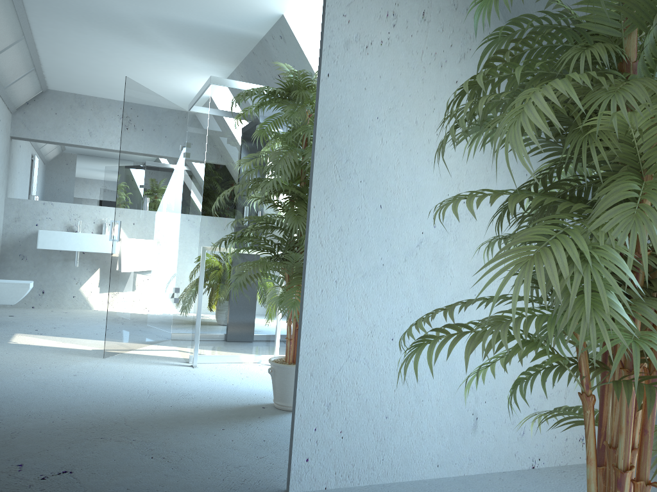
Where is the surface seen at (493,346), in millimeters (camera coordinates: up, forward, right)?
(-189, 1066, 308)

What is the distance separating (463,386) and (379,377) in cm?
40

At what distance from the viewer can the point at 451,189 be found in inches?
91.3

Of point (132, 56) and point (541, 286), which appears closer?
point (541, 286)

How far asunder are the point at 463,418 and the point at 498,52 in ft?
5.11

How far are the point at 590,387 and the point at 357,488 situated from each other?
1186 millimetres

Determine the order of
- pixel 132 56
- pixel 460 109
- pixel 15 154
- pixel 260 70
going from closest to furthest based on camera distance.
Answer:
pixel 460 109
pixel 15 154
pixel 132 56
pixel 260 70

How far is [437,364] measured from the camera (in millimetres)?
2309

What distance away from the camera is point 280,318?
2.06 metres

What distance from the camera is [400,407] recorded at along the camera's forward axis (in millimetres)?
2246

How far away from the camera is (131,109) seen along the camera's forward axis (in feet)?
6.08

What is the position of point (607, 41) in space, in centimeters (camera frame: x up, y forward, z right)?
(47, 130, 64)

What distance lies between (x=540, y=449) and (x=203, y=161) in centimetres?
191

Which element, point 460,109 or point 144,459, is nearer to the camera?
point 460,109

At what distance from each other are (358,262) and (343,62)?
754 millimetres

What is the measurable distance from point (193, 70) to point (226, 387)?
110 cm

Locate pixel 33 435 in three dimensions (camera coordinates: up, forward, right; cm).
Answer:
(-59, 176, -91)

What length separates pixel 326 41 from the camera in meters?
2.09

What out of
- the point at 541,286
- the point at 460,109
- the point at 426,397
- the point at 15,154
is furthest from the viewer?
the point at 426,397

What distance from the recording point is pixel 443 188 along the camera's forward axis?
2.30 metres

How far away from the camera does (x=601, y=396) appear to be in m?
1.31

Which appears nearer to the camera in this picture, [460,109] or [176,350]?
[460,109]

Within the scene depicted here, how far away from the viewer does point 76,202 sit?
5.89 ft
